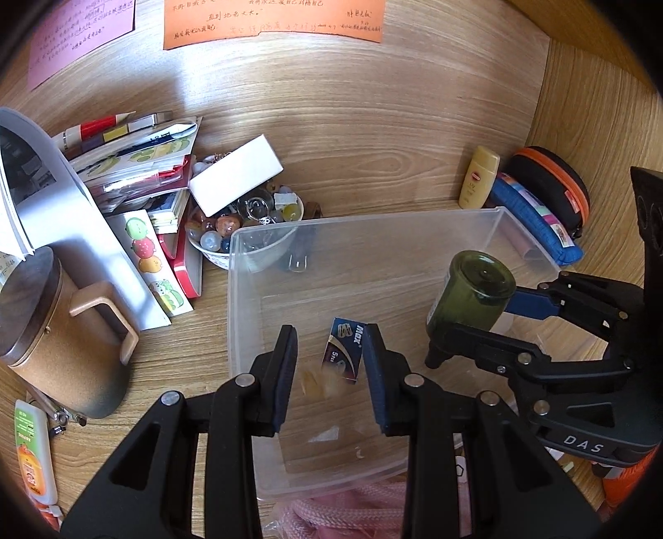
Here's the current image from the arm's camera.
Please tell me whether the blue pencil case at (539,220) or the yellow tube at (481,178) is farther from the camera. Answer in a sentence.

Measured from the camera, the farther of the blue pencil case at (539,220) and the yellow tube at (481,178) is the yellow tube.

How much depth separates the white box at (236,178) from the point at (371,182) (centimeters)? Answer in a sentence.

Taking the white box at (236,178) as the reference, the point at (371,182) is farther away by 12.8 centimeters.

Could you check which is nearer to the camera, the point at (209,218) or the point at (524,310)? Answer in a sentence.

Of the point at (209,218) and the point at (524,310), the camera is closer to the point at (524,310).

is the dark green bottle at (473,294) closer than 30 centimeters to the camera

yep

depth check: the point at (344,386) beyond the point at (296,319)?

nope

The point at (368,56) — depth (centimeters)? Answer in a sentence.

The camera sees the point at (368,56) at a depth of 18.9 centimeters.

Find the distance between the yellow tube at (481,178) and the blue pencil case at (539,220). In centimeters, please. Answer in a sentence.

Between the yellow tube at (481,178) and the blue pencil case at (539,220), the distance is 10.1 centimeters.

Distance of the point at (357,481) from the lens (centimeters)? Answer in a sentence.

In camera coordinates, the point at (357,481) has a depth of 12.0 centimeters.

